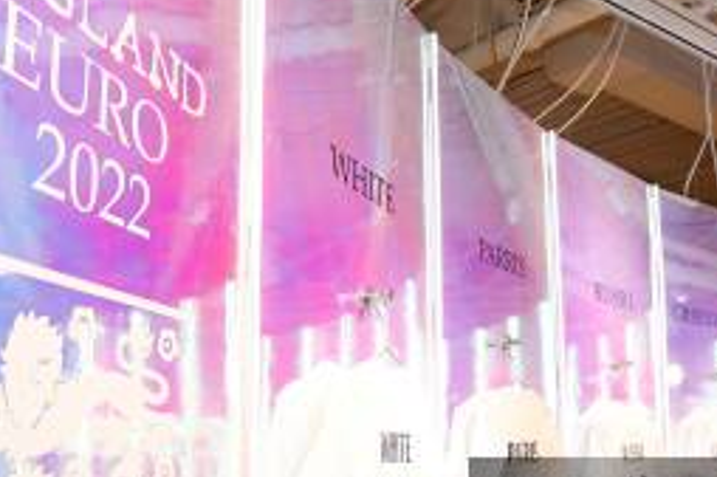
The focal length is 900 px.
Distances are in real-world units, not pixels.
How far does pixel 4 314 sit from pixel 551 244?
91.0 inches

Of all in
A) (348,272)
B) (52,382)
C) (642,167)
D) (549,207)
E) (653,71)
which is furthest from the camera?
(642,167)

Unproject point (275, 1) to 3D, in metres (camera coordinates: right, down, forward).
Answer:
(-0.16, -0.45, 1.78)

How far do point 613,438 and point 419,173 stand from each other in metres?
1.45

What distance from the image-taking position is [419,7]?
471 centimetres

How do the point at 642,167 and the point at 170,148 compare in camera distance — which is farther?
the point at 642,167

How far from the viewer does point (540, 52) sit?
4600 mm

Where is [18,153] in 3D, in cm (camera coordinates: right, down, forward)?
(-42, -10, 111)

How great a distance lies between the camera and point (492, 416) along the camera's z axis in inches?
101

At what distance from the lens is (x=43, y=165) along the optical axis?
1148 millimetres

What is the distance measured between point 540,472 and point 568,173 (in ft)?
3.58

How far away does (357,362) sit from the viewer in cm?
192

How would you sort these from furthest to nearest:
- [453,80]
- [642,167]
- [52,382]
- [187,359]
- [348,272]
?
[642,167], [453,80], [348,272], [187,359], [52,382]

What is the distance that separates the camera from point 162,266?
1.35 meters

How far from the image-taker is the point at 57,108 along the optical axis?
3.90 ft

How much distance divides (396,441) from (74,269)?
1086 mm

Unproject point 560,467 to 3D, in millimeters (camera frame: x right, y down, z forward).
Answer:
(661, 757, 2909)

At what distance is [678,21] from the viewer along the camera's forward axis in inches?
136

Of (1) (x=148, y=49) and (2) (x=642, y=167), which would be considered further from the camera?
(2) (x=642, y=167)

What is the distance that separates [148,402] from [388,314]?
3.02 ft

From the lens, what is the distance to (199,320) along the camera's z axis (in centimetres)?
143

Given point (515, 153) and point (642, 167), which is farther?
point (642, 167)

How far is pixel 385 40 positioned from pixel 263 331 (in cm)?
92
